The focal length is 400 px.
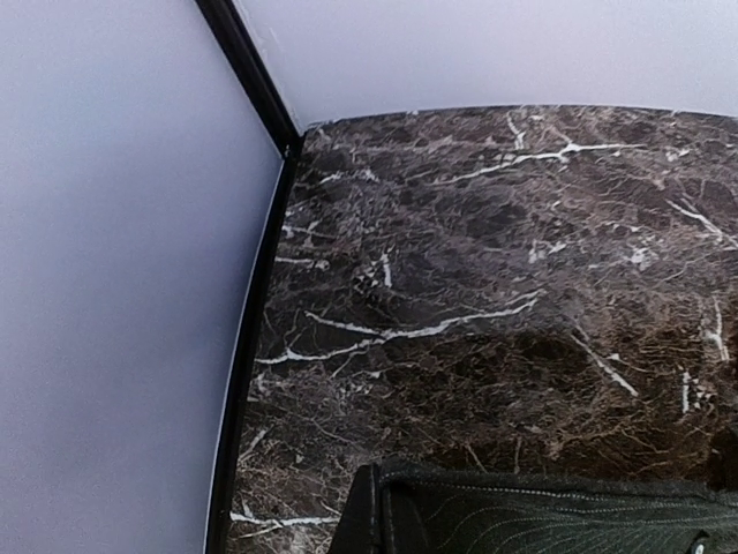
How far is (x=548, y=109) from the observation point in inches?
18.02

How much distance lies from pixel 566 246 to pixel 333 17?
368 millimetres

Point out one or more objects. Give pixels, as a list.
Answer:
- garment (542, 521)

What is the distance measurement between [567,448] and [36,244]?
0.434 meters

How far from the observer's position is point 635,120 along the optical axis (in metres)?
0.416

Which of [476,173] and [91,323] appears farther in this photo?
[476,173]

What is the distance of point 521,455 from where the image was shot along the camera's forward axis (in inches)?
11.28

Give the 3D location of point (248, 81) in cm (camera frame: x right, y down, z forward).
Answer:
(-15.1, -25.2, 46.3)

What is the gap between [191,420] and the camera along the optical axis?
348mm

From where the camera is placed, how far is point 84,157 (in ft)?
0.806

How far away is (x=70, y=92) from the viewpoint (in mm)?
224

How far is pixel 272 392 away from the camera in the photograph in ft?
1.206

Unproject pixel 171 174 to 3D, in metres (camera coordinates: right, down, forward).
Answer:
(-0.188, -0.097, 0.347)

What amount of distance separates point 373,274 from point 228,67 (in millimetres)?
319

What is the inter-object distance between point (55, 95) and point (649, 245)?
1.811 feet

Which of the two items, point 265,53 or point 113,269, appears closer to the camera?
point 113,269

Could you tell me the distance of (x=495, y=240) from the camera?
1.270 ft

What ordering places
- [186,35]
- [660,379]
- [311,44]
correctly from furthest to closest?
[311,44]
[186,35]
[660,379]
